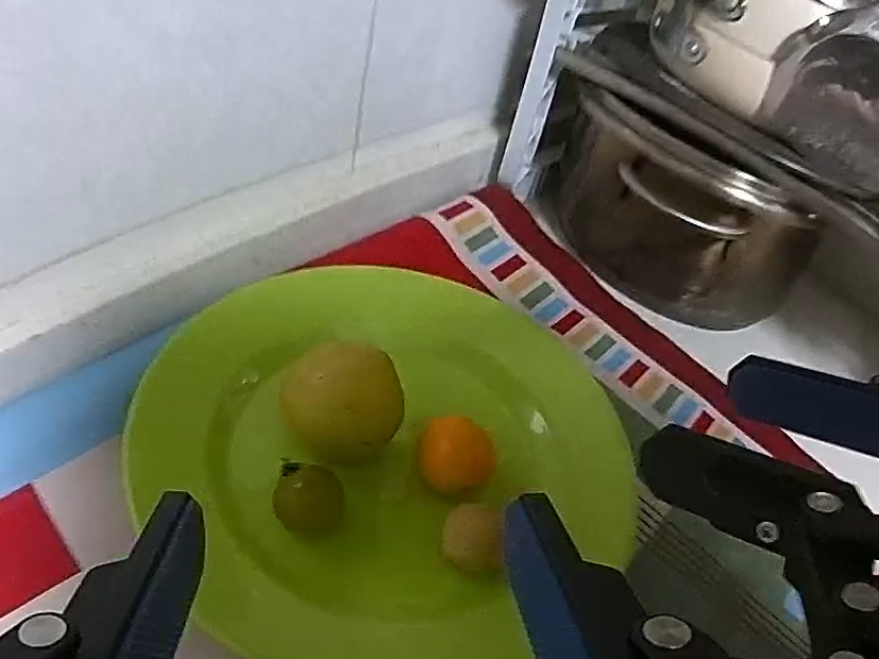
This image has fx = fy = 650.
If the robot picked up the dark green fruit at 309,497, it would carry it to the small tan fruit at 471,535 by moving it to the right in the frame.
Vertical direction in the photo, the small tan fruit at 471,535 to the large yellow-green apple at 341,402: up.
camera-frame move from the dark green fruit at 309,497 to the large yellow-green apple at 341,402: 0.5 inches to the right, 1.4 inches up and 0.5 inches forward
